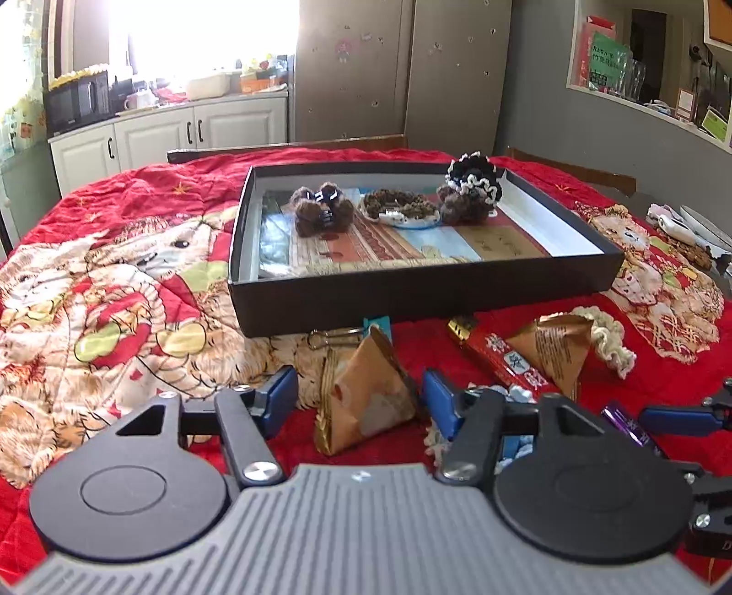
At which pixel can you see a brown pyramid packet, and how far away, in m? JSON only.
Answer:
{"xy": [366, 394], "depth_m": 0.139}

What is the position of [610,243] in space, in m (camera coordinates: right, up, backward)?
(0.234, 0.045, -0.256)

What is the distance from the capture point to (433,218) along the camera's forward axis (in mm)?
305

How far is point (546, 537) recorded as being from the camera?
0.038 meters

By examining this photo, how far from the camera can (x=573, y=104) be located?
98.0cm

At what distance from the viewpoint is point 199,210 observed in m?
0.336

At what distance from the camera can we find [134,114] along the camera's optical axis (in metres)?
1.222

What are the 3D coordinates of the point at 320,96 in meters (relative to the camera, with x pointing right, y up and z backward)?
(-0.161, 0.740, -1.142)

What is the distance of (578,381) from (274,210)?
29.6 centimetres

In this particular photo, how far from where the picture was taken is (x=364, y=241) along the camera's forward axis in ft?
0.939

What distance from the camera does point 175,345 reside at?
0.184 m

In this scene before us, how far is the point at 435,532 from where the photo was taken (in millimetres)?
44

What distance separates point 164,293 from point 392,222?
0.669 feet

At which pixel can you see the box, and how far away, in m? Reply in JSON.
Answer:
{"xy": [412, 298], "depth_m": 0.206}

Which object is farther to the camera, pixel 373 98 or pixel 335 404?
pixel 373 98

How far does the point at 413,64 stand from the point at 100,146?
1554mm

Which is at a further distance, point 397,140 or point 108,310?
point 397,140

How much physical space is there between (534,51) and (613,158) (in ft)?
2.051
